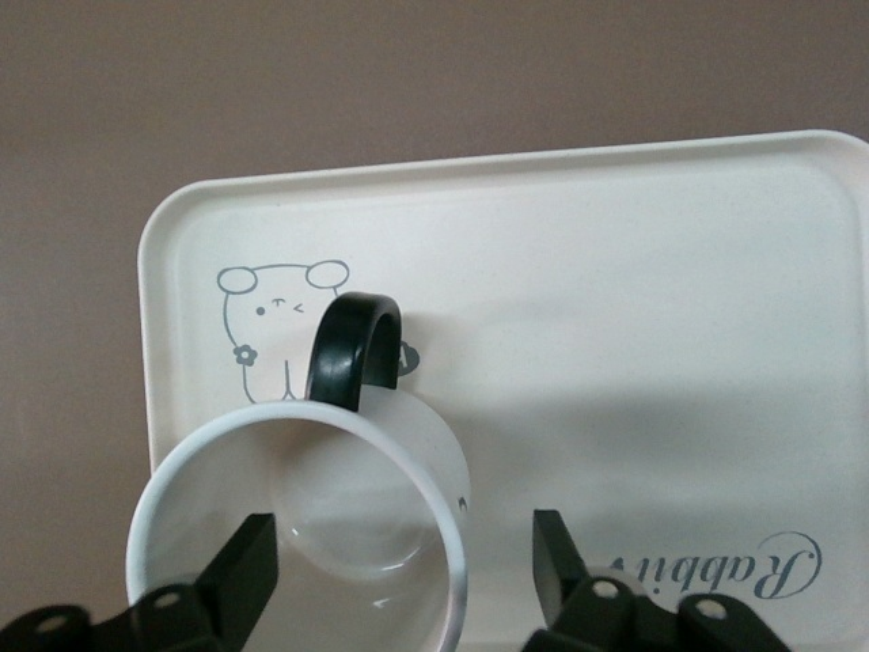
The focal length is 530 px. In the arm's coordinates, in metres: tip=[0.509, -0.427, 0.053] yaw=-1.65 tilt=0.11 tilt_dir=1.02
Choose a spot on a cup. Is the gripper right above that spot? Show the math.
Cup: pixel (357, 469)
Where the gripper would land: (429, 473)
Offset right in the picture ≈ -0.029 m
Offset up in the picture ≈ 0.003 m
Picture right, in the arm's axes = (cos(yaw), sin(yaw)) = (cos(-1.65), sin(-1.65)) = (-0.079, -0.997)
Picture up, in the arm's axes = (-sin(yaw), cos(yaw)) = (0.997, -0.079)
Move = offset right × picture right + offset up × picture up = -0.029 × (-0.079, -0.997) + 0.003 × (0.997, -0.079) = (0.005, 0.029) m
Target = tip + move = (0.509, -0.427) + (0.005, 0.029) = (0.514, -0.398) m
Distance to move = √(0.005² + 0.029²) = 0.029 m
Lined up (within 0.02 m)? 0.029 ≥ 0.02, so no
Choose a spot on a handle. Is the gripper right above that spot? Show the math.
Handle: pixel (357, 342)
Where the gripper would land: (429, 473)
Offset right in the picture ≈ -0.011 m
Offset up in the picture ≈ 0.059 m
Picture right, in the arm's axes = (cos(yaw), sin(yaw)) = (cos(-1.65), sin(-1.65)) = (-0.079, -0.997)
Picture up, in the arm's axes = (-sin(yaw), cos(yaw)) = (0.997, -0.079)
Move = offset right × picture right + offset up × picture up = -0.011 × (-0.079, -0.997) + 0.059 × (0.997, -0.079) = (0.060, 0.006) m
Target = tip + move = (0.509, -0.427) + (0.060, 0.006) = (0.569, -0.421) m
Distance to move = √(0.060² + 0.006²) = 0.060 m
Lined up (within 0.02 m)? 0.060 ≥ 0.02, so no
